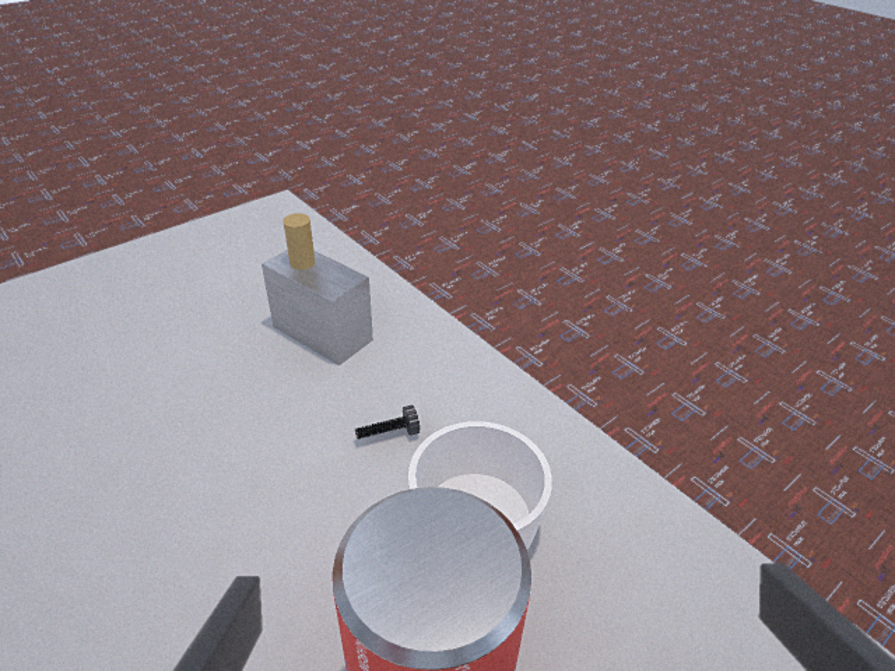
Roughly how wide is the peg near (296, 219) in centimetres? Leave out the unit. 1.8
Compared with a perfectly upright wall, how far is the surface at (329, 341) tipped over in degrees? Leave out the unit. 0
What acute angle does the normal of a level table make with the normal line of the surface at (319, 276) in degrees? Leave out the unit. 0
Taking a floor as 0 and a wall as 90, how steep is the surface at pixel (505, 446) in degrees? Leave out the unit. 85
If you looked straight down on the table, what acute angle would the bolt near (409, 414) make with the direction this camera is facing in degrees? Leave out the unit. 69
